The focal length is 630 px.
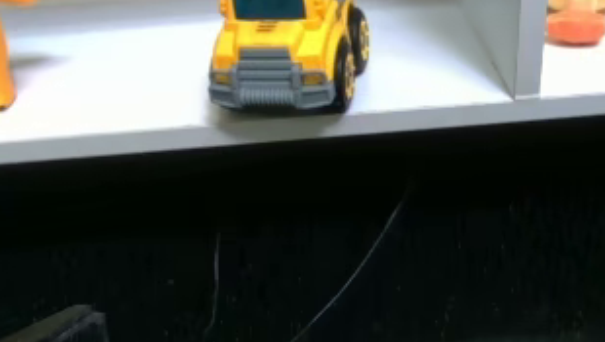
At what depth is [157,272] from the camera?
36.3 centimetres

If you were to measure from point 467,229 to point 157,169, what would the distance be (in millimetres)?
221

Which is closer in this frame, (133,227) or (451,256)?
(451,256)

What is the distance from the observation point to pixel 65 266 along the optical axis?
1.239 ft

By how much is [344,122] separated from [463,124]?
5.8cm

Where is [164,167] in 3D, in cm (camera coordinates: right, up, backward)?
(-9.4, 0.3, -45.7)

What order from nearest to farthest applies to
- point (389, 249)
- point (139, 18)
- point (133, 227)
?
point (389, 249) → point (133, 227) → point (139, 18)

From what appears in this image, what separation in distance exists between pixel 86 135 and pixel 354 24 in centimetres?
13.8

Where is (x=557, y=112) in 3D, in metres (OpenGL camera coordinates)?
(0.123, 0.028, -0.293)

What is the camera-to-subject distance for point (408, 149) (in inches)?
17.18

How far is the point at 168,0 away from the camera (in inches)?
18.51

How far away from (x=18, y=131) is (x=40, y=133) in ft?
0.036

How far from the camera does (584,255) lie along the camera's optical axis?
326 mm

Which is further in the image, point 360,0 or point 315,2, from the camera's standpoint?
point 360,0

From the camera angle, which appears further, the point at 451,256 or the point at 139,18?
the point at 139,18

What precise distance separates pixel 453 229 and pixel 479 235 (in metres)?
0.015

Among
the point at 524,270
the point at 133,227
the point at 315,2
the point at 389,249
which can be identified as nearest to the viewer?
the point at 315,2

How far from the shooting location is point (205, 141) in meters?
0.308

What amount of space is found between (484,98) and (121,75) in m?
0.199

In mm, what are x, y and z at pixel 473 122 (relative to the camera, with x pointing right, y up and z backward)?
(83, 24, -299)

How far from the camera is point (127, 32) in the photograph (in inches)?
16.58

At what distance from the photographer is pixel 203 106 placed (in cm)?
31.8

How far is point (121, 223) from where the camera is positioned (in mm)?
406
